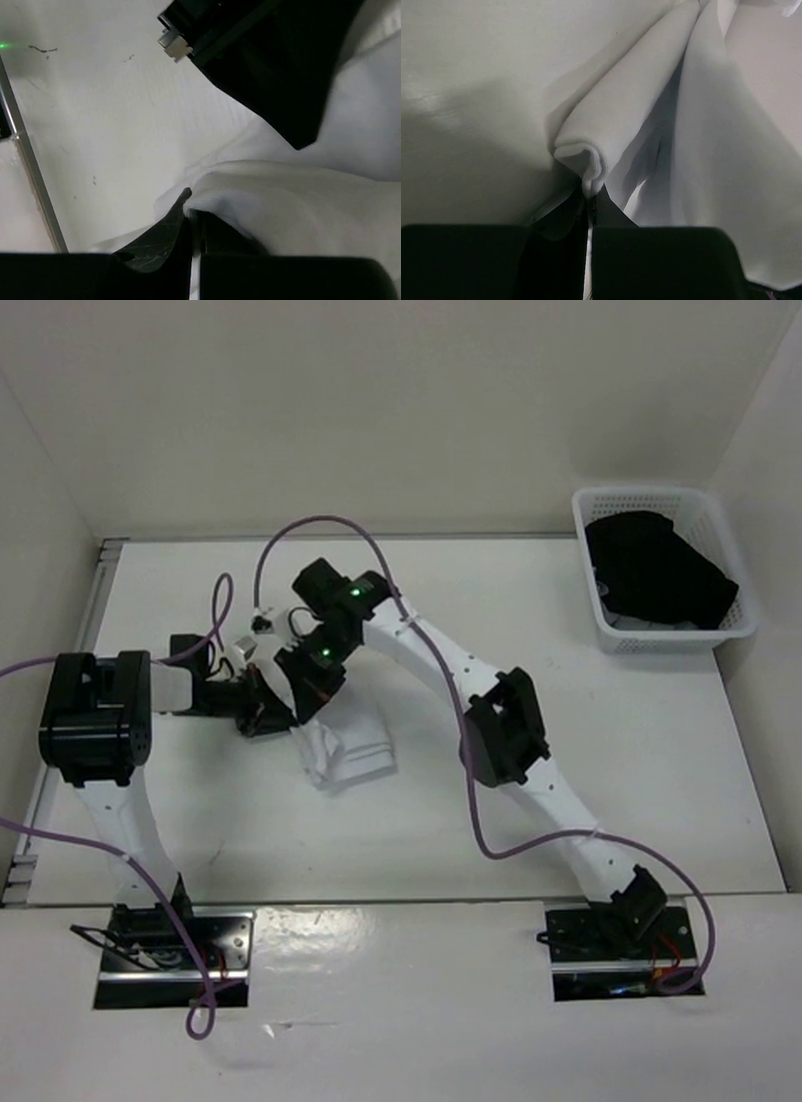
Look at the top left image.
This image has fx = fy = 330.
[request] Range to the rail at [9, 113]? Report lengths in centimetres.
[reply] Maybe 34.7cm.
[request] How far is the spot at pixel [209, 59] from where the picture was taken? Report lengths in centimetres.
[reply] Close to 13.7cm.
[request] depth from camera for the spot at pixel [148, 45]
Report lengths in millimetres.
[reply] 230mm or so.
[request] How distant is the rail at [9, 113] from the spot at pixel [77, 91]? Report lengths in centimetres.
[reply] Around 11.5cm.
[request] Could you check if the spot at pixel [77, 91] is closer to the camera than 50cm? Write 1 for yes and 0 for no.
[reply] 1
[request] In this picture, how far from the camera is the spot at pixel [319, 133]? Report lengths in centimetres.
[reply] Estimated at 18.0cm.
